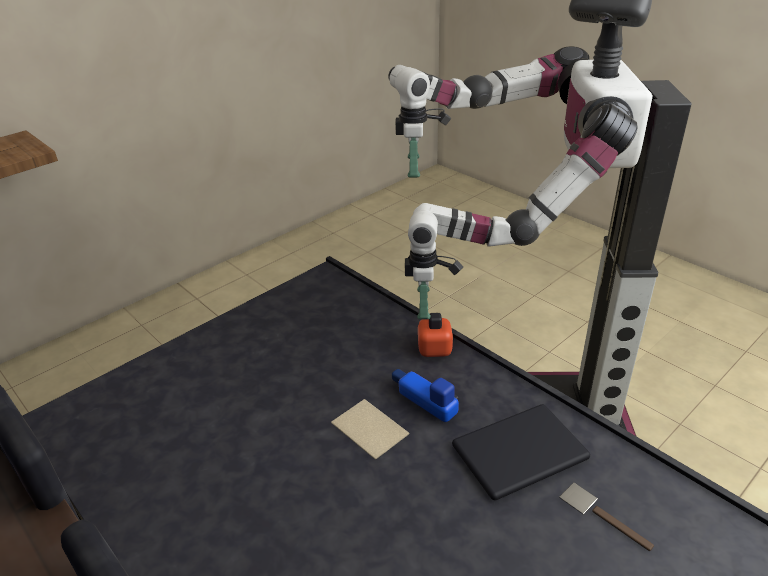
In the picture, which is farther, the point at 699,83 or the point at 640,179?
the point at 699,83

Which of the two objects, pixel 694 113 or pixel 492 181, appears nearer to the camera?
pixel 694 113

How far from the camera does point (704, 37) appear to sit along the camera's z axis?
2.904m

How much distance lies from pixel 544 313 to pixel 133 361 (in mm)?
1966

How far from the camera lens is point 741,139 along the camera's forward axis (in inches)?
116.95

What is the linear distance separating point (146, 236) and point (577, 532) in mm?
2546

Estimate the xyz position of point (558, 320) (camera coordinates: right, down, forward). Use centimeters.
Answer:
(82.0, 15.3, 306.4)

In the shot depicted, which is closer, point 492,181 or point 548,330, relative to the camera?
point 548,330

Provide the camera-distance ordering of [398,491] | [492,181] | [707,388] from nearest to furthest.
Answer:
[398,491] → [707,388] → [492,181]

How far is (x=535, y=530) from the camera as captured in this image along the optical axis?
1.321 m

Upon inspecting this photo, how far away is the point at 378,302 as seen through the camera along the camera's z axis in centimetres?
197.0

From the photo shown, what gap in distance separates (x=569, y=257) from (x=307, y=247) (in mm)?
1438

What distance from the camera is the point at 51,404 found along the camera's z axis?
1.662m

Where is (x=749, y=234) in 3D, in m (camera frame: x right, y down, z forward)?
(1.752, -0.256, 3.126)

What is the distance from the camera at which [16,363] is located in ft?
9.656

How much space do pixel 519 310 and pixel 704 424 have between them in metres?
0.950

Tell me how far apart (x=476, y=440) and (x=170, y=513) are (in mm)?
685

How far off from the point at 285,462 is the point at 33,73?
6.573 ft

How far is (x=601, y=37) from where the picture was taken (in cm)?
155.1

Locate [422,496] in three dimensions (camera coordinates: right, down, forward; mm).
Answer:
(82, 447, 1397)

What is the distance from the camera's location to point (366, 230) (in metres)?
3.804

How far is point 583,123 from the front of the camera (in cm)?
152.7

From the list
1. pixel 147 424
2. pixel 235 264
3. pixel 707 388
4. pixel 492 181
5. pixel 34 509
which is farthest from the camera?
pixel 492 181
